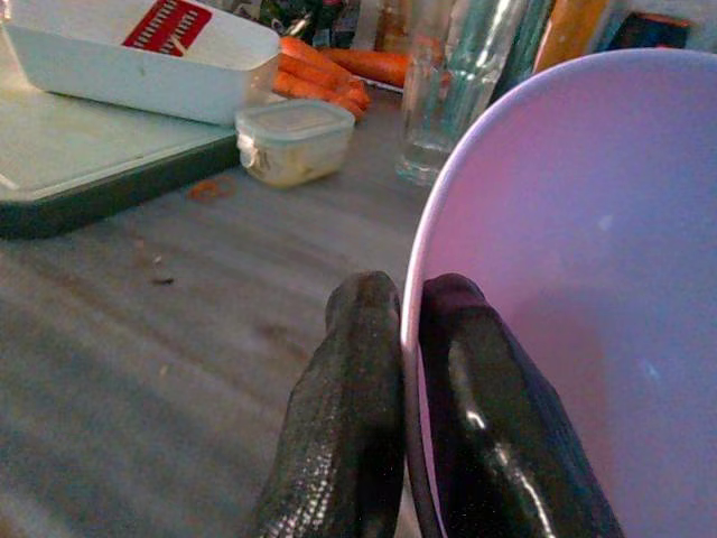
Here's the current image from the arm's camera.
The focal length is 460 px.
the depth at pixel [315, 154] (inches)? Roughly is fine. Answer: 13
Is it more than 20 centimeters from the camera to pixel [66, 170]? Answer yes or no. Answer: Yes.
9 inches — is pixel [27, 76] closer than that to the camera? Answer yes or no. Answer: No.
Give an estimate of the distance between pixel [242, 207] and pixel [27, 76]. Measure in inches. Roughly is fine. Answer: 9
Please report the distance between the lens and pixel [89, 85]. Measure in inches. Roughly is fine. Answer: 14
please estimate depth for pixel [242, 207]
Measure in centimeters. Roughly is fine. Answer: 32
